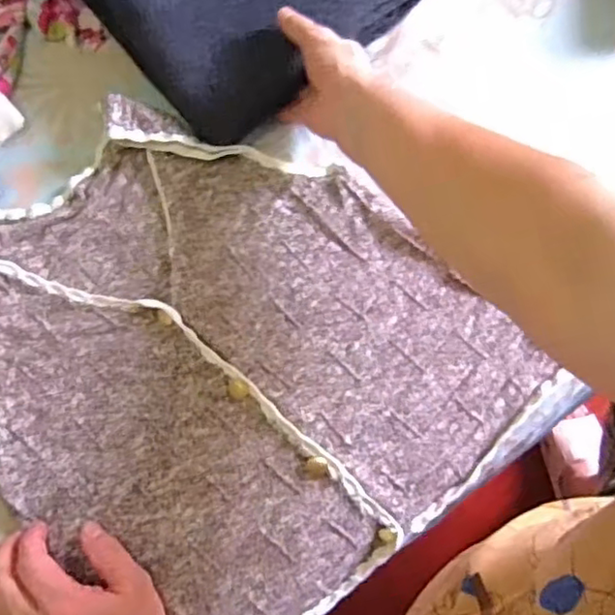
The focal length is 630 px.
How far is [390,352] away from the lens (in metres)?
0.524

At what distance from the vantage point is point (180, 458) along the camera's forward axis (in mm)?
517

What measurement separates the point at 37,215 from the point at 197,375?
214mm

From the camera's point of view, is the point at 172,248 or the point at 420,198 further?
the point at 172,248

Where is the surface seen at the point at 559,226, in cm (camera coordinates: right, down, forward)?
(13.7, -4.4, 32.8)

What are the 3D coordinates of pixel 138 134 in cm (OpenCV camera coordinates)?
(-14.8, -15.5, 57.1)

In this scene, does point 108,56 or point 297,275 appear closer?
point 297,275

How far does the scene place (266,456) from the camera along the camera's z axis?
51.3 cm

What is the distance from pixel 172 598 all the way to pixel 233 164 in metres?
0.368

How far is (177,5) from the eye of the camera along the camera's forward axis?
1.807ft

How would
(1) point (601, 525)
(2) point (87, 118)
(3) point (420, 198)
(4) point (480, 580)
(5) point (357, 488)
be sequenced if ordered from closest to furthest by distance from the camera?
(1) point (601, 525)
(4) point (480, 580)
(3) point (420, 198)
(5) point (357, 488)
(2) point (87, 118)

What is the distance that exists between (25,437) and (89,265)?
150mm

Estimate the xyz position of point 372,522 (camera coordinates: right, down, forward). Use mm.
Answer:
(55, 175, 512)

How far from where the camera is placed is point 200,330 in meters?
0.535

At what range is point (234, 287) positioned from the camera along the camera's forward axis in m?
0.548

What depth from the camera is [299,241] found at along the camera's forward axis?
0.555 metres

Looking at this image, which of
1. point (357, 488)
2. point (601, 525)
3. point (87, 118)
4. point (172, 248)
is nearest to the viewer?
point (601, 525)

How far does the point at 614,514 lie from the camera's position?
305 millimetres

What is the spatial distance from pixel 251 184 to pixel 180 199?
65mm

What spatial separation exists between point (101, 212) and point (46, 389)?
0.161 metres

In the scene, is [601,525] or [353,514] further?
[353,514]

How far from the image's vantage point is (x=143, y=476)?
0.518 m

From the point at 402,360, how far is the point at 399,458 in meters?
0.080
